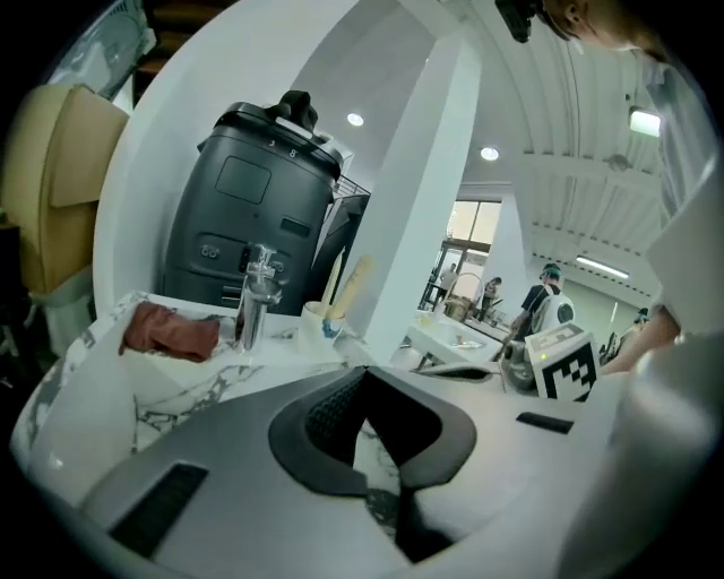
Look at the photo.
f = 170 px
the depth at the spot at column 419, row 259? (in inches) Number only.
20.8
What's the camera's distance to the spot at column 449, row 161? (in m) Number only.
0.473
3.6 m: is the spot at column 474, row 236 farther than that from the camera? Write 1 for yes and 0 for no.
1
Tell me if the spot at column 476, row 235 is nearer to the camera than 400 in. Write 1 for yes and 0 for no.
1
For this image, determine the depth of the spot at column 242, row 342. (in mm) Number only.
237
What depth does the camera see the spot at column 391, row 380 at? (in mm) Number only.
84
